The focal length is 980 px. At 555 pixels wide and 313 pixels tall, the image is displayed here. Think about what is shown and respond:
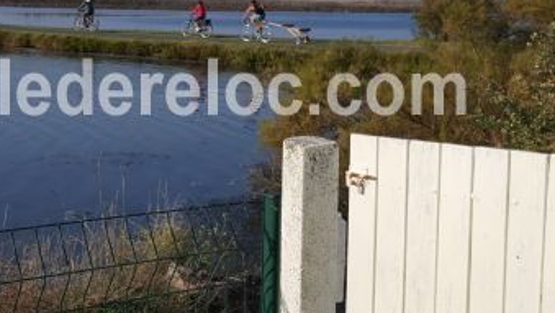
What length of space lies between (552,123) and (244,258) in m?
2.57

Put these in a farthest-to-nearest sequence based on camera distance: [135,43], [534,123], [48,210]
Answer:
[135,43], [48,210], [534,123]

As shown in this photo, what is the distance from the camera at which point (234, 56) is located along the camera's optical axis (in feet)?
110

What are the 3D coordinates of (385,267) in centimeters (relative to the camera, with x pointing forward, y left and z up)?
(395, -43, -44)

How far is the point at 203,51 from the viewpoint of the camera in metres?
36.2

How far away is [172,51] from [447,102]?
25.8 meters

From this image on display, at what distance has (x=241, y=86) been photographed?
29283 millimetres

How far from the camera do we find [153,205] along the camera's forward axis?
1496cm

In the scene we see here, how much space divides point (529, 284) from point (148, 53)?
1421 inches

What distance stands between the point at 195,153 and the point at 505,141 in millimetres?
11538

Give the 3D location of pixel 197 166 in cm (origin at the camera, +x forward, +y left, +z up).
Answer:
(1916, 158, -19)

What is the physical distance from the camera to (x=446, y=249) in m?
3.69

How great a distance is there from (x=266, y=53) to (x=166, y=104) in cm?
572

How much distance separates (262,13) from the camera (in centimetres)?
3776

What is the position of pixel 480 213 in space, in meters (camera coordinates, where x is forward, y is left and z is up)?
(3.56, -0.72, -0.20)

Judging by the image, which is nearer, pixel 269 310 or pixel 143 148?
pixel 269 310

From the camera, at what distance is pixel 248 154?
65.9 ft

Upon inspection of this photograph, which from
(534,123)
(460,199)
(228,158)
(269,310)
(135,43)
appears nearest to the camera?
(460,199)

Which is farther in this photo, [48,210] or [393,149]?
[48,210]

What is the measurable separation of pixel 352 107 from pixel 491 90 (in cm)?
332

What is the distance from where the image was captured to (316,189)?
3.91 meters

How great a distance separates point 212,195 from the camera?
16490 mm
